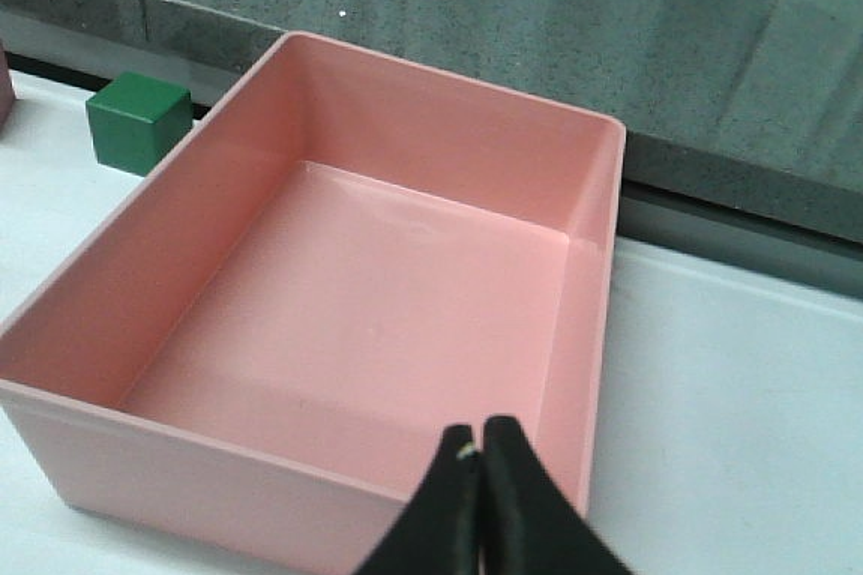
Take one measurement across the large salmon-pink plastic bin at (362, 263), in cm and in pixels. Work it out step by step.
True size ≈ 23.7 cm
Edges: (87, 241), (597, 383)
Apparent size = sqrt((597 - 87)^2 + (383 - 241)^2) = 529 px
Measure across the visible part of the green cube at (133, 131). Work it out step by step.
True size ≈ 6.6 cm
Edges: (123, 168), (149, 77)
Apparent size = sqrt((149 - 123)^2 + (168 - 77)^2) = 95 px
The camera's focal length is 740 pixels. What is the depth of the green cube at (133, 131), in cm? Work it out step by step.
Depth = focal length * true size / apparent size = 740 * 6.6 / 95 = 51.4 cm
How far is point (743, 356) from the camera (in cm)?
50.6
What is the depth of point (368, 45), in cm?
52.2
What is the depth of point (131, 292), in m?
0.371
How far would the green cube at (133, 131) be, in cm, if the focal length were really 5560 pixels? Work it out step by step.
Depth = focal length * true size / apparent size = 5560 * 6.6 / 95 = 386.3 cm
